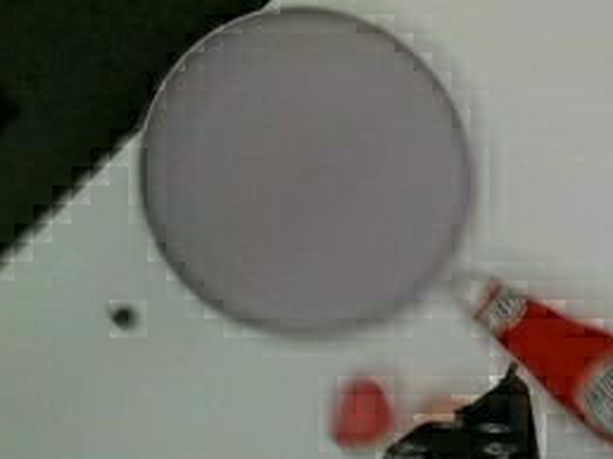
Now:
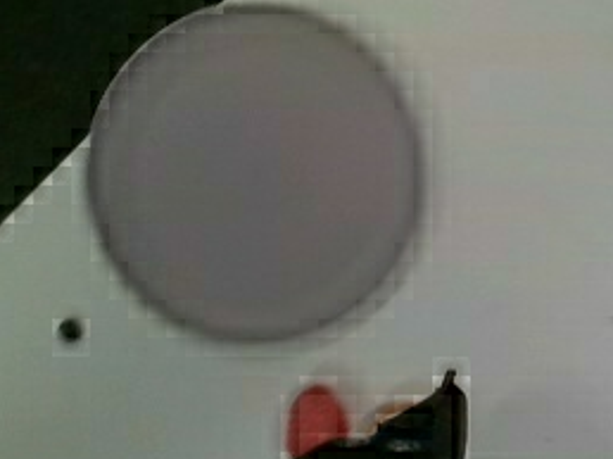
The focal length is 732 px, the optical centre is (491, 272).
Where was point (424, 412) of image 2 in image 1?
on the gripper
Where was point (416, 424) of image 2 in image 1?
on the gripper
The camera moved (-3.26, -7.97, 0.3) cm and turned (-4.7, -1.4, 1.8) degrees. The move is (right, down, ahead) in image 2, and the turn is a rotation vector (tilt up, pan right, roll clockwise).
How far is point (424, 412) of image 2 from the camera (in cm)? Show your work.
Same point in image 1: it moves with the camera, so can't triangulate
Depth ≈ 13.9 cm
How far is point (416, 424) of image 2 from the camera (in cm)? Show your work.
Same point in image 1: it moves with the camera, so can't triangulate
Depth ≈ 13.4 cm
